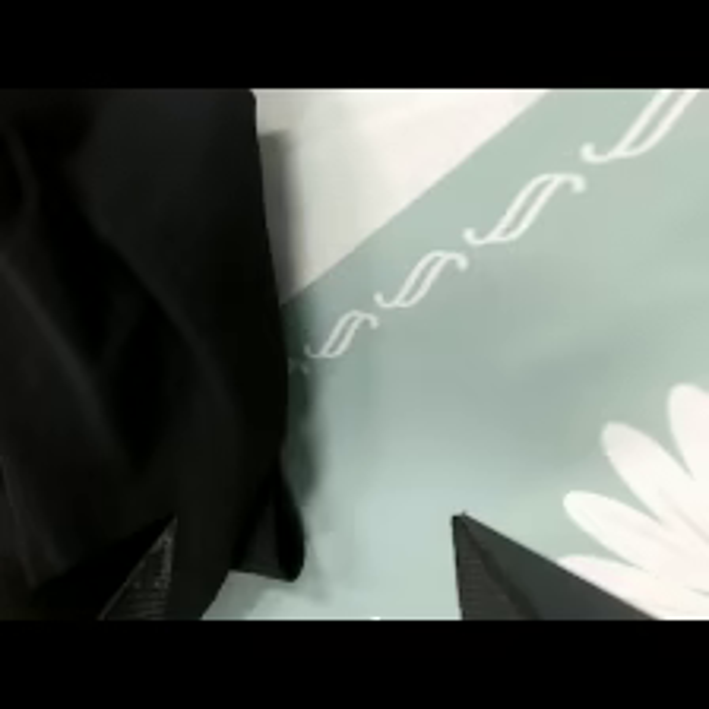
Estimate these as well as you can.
[INFO] depth reading for point (245,463) (centimeters): 25.8
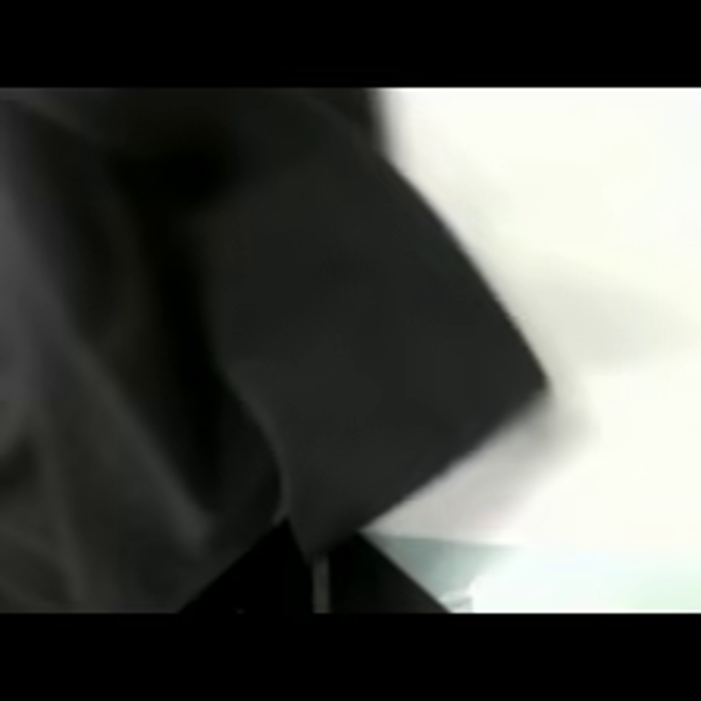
[INFO] depth reading for point (690,386) (centimeters): 14.2
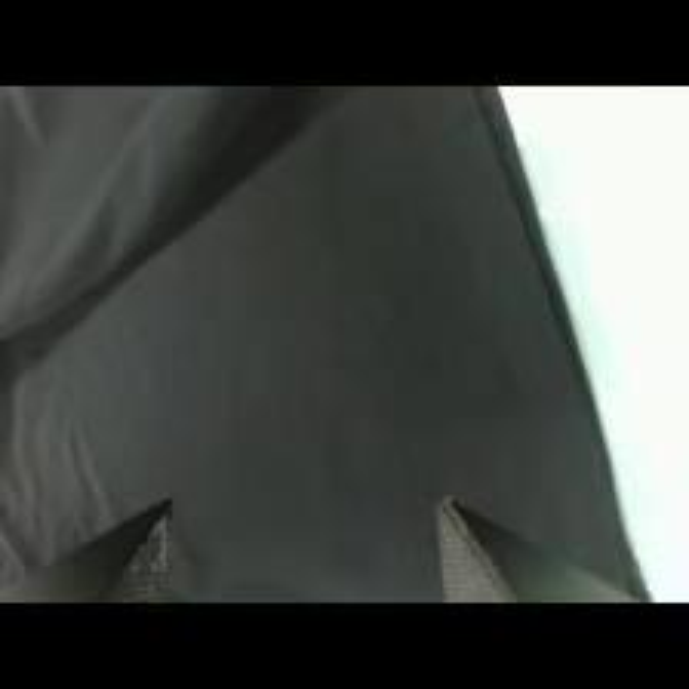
[INFO] depth reading for point (93,210) (centimeters): 33.4
